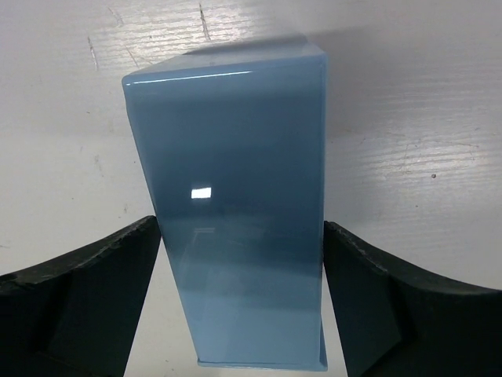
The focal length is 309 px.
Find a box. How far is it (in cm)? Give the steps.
Position in the image: (236, 236)
Edge pixels: (154, 205), (323, 205)
Size in the image = 323 - 154 = 169 px
True size ~ 7.2 cm
Distance = focal length * true size / size in the image = 309 * 7.2 / 169 = 13.2 cm
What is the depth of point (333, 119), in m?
0.180
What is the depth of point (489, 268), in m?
0.227
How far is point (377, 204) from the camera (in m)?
0.207
